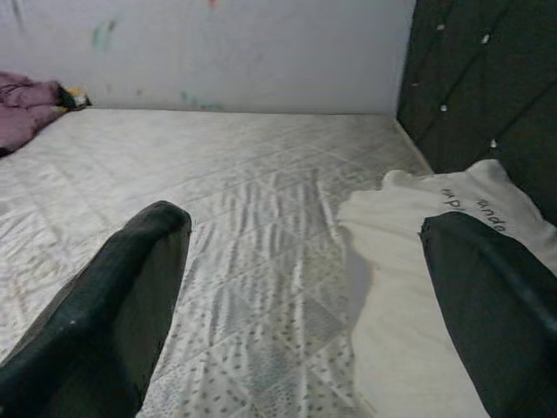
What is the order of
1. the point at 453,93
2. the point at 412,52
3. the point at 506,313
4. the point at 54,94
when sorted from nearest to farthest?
the point at 506,313 → the point at 453,93 → the point at 412,52 → the point at 54,94

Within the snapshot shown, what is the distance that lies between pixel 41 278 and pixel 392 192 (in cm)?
64.6

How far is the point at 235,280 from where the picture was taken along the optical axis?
633 millimetres

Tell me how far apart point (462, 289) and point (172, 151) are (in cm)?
108.2

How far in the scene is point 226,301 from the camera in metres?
0.59

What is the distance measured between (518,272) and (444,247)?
0.02 metres

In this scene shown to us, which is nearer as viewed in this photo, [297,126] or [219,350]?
[219,350]

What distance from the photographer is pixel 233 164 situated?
101.7 centimetres

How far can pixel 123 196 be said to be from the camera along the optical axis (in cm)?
87.0

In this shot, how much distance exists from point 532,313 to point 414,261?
1.413 ft

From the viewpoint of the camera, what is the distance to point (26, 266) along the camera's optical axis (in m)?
0.66

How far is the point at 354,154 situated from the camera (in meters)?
1.07

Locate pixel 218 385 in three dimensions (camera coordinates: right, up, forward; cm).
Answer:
(-8.3, -24.2, 47.2)

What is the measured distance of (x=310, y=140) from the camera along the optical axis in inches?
45.84

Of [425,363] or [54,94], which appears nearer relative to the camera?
[425,363]

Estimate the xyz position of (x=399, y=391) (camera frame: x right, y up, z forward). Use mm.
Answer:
(122, -191, 359)

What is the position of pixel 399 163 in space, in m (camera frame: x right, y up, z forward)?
(0.347, 0.120, 1.024)

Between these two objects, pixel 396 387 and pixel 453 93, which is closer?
pixel 396 387

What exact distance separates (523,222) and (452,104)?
0.48 meters

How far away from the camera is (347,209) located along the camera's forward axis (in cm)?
67.9

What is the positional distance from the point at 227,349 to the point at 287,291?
148 millimetres

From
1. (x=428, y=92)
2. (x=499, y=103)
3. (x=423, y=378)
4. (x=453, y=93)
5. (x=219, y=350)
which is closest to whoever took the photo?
(x=423, y=378)

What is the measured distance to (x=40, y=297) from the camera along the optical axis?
59.7 cm
